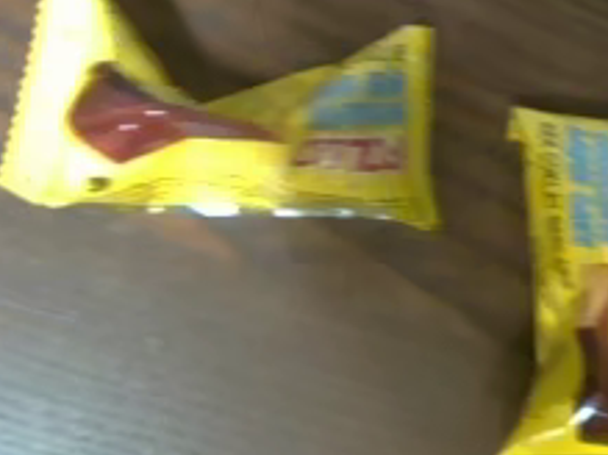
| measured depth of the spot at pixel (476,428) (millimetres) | 252 |
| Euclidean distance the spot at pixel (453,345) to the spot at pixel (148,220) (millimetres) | 90 |
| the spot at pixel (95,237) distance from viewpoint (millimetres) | 245 |
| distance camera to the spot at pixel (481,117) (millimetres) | 257 |
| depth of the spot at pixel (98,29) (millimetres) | 214 |
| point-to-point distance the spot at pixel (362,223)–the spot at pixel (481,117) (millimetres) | 46 |
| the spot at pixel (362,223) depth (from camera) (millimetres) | 252 |
